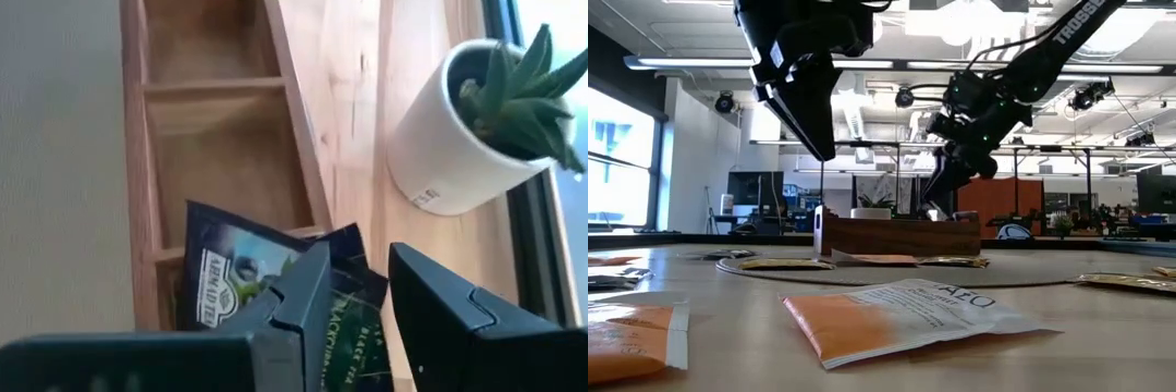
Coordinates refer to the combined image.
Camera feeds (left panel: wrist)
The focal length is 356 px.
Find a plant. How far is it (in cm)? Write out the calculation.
Position in the image: (473, 118)
Endpoints: (518, 159), (533, 41)
Span in pixels = sqrt((533 - 518)^2 + (159 - 41)^2) = 119 px
Real span: about 5.5 cm
Depth = focal length * real span / span in pixels = 356 * 5.5 / 119 = 16.5 cm
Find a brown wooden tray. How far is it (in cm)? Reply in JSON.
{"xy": [211, 118], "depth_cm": 19.1}
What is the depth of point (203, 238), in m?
0.129
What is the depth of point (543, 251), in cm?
21.0
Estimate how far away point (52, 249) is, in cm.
16.6
